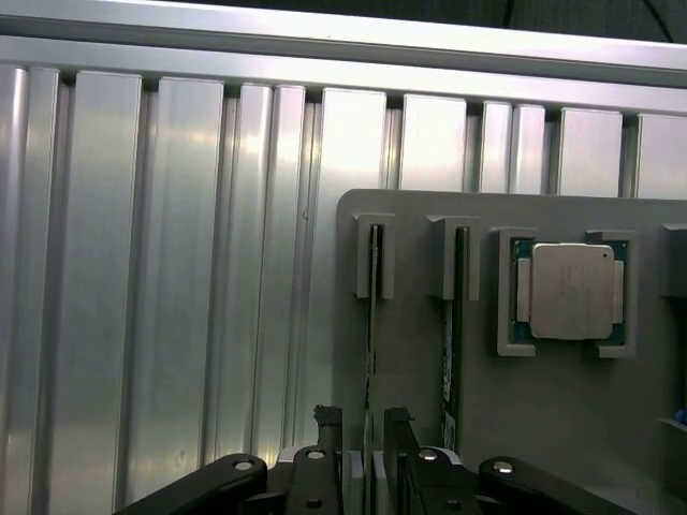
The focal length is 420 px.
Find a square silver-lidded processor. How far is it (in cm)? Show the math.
Location: (568, 291)
Edges: (571, 244), (571, 339)
Size in pixels = 339 - 244 = 95 px
Actual size: about 4.3 cm
Depth = focal length * actual size / size in pixels = 420 * 4.3 / 95 = 19.0 cm
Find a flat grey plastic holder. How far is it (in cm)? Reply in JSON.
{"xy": [537, 430], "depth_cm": 20.0}
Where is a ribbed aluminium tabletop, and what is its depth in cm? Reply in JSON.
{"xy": [162, 269], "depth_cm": 20.3}
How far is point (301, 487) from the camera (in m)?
0.091
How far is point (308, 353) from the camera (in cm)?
20.3
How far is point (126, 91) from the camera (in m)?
0.202
